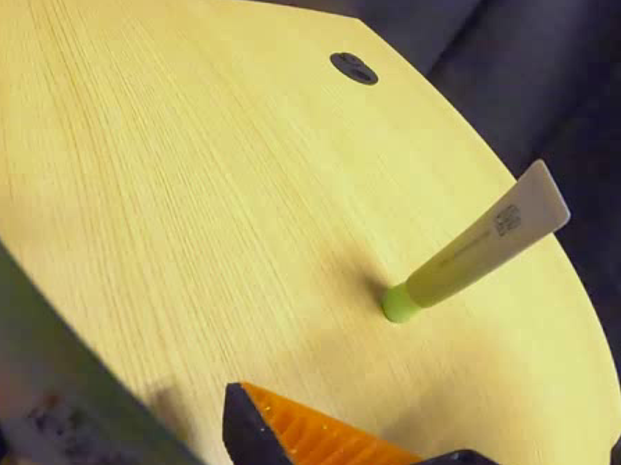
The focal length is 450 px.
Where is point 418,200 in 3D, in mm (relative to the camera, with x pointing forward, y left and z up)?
(362, -91, 27)

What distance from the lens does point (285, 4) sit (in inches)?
19.08

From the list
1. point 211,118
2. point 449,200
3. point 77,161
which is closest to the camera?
point 77,161

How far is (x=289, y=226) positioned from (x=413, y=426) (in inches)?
6.16

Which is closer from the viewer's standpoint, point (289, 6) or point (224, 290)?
point (224, 290)

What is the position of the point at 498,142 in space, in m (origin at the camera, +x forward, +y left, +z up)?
(0.814, -0.388, 0.178)

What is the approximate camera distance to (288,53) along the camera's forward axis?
0.405m

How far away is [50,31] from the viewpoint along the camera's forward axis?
0.859 ft

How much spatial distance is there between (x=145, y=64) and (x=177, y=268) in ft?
0.617

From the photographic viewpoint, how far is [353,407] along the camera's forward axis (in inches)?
8.71

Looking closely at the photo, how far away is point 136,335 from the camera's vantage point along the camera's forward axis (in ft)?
0.592

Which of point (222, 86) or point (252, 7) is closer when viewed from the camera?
point (222, 86)

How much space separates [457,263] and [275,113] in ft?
0.623

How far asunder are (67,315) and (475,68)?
84.0 centimetres

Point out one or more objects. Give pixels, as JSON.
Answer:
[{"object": "flat green-and-white tube", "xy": [65, 393]}]

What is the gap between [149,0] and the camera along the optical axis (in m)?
0.352

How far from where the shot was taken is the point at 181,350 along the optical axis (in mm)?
188

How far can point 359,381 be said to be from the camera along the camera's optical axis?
0.232 m
